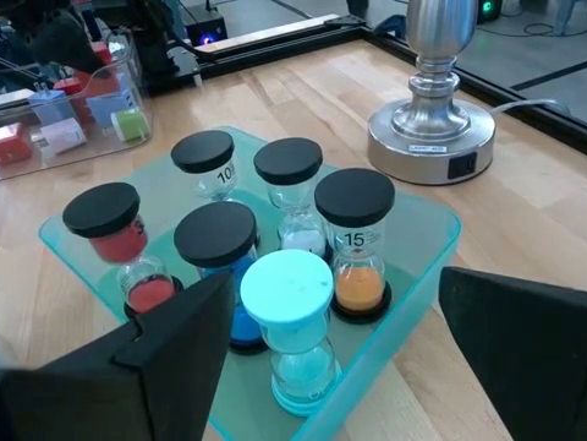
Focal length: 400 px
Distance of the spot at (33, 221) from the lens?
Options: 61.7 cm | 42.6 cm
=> 42.6 cm
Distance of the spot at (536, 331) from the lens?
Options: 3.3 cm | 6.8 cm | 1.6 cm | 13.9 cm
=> 6.8 cm
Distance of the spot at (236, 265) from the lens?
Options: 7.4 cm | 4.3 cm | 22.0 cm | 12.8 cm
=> 22.0 cm
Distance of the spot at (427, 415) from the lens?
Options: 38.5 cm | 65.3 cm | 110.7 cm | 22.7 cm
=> 22.7 cm
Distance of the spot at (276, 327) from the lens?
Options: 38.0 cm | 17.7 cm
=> 17.7 cm
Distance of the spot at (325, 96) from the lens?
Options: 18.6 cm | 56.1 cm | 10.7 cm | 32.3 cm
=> 56.1 cm
